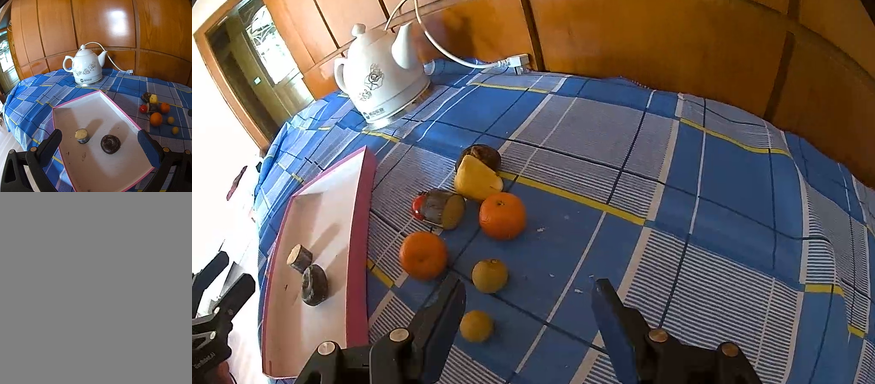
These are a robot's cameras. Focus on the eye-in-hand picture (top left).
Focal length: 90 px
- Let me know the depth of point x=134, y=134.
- 20.3 centimeters from the camera.
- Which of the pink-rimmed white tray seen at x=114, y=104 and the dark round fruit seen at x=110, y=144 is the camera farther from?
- Looks like the pink-rimmed white tray.
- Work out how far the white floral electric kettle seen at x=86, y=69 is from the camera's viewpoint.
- Looks like 39.1 centimeters.
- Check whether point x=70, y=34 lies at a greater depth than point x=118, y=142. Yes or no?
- yes
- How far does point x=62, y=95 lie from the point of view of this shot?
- Maybe 39.5 centimeters.
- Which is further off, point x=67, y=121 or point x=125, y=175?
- Farther: point x=67, y=121
